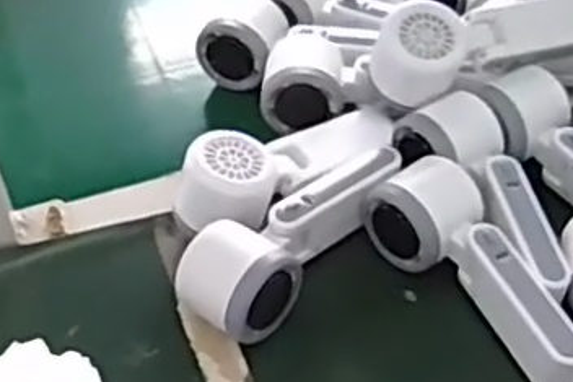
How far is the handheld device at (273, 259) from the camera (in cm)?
59.8
